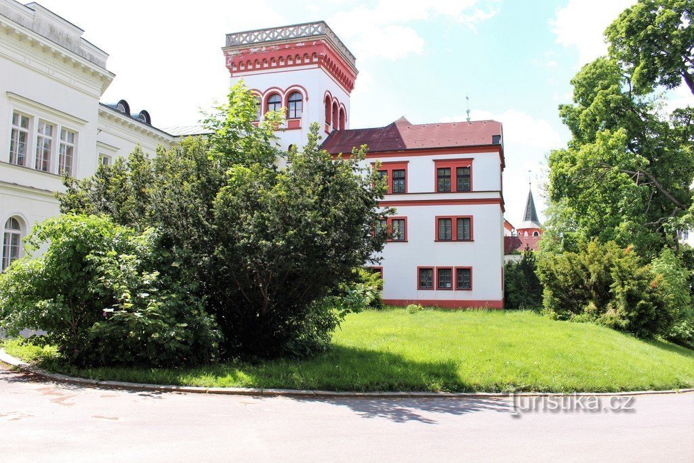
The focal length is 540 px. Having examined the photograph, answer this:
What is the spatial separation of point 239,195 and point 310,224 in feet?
5.59

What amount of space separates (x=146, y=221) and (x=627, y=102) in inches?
1058

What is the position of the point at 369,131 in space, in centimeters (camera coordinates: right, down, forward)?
(156, -706, 3806)

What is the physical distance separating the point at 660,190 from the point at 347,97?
77.9 ft

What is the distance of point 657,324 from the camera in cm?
2312

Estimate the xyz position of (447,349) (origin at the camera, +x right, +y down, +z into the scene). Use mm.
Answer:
(2690, 3152, 14359)

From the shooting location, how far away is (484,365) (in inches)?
488

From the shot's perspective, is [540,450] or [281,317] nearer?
[540,450]

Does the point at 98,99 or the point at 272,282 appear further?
the point at 98,99

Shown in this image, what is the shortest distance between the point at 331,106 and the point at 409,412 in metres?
32.9

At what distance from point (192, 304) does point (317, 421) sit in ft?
15.1

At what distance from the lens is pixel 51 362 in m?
11.1

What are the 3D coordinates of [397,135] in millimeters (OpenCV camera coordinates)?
(3439, -6508, 36594)

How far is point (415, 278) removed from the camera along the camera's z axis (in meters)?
33.8

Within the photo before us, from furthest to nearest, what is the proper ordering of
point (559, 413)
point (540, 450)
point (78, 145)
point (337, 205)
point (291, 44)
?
point (291, 44), point (78, 145), point (337, 205), point (559, 413), point (540, 450)

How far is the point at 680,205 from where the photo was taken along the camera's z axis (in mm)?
27516

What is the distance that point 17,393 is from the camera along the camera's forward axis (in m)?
8.80

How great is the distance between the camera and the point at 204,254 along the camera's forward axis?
11.4 meters

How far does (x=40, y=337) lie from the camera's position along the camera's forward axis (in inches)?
433

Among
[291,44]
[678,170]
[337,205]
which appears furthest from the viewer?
[291,44]

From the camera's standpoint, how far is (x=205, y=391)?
9539 millimetres

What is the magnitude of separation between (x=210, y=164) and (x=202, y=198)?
3.42 feet

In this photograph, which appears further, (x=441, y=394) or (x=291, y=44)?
(x=291, y=44)
